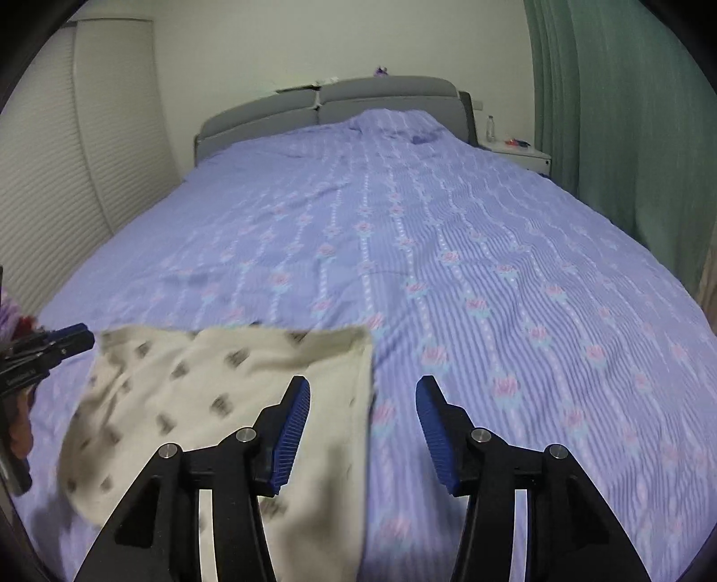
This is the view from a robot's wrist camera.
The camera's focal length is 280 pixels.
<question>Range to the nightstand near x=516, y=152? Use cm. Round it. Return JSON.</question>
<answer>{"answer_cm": 144}</answer>
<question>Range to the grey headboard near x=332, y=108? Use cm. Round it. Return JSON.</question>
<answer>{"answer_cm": 134}</answer>
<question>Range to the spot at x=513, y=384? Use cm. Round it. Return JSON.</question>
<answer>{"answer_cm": 19}</answer>
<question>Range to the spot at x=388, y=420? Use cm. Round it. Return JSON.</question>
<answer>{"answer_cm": 18}</answer>
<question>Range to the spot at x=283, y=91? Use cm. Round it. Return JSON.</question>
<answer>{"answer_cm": 136}</answer>
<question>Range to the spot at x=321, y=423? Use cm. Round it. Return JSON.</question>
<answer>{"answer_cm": 18}</answer>
